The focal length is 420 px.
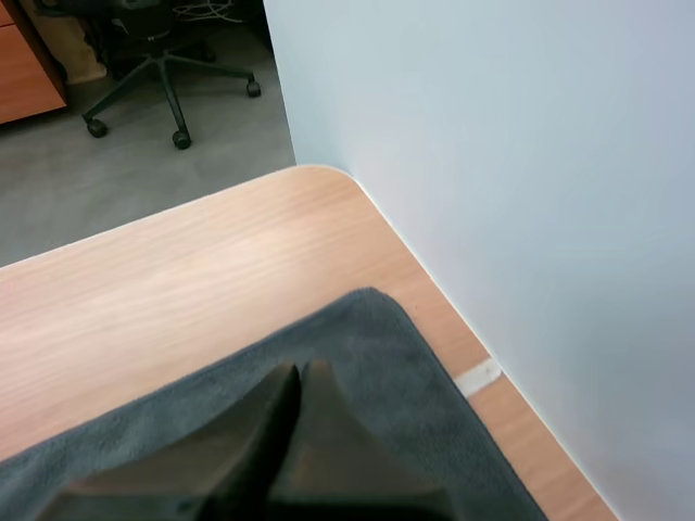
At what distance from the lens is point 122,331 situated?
260 millimetres

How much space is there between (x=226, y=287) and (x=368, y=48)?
0.169 meters

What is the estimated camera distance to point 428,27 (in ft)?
0.554

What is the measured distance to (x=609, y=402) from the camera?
166 millimetres

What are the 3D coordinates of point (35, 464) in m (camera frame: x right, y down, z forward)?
(-0.162, 0.102, 0.212)

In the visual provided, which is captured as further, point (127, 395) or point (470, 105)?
point (127, 395)

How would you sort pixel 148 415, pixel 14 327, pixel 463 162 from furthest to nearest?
1. pixel 14 327
2. pixel 148 415
3. pixel 463 162

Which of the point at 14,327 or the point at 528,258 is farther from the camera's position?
the point at 14,327

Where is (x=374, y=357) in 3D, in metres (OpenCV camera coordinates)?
(0.012, 0.053, 0.239)

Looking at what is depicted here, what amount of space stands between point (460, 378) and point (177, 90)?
6.318ft

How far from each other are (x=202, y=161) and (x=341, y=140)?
1.301 m

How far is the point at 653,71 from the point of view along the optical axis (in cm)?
9.9

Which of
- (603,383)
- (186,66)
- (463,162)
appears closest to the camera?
(603,383)

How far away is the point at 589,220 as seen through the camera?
136mm

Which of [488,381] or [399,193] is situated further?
[399,193]

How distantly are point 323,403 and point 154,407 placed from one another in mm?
176

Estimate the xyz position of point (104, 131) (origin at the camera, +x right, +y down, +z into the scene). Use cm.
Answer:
(-95.7, -51.2, 161.0)

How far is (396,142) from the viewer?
0.789ft

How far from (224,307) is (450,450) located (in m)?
0.158

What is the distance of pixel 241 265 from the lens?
29.0 centimetres

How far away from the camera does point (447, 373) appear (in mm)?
234

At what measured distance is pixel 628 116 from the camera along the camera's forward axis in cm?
10.9

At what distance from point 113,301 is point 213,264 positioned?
0.221ft
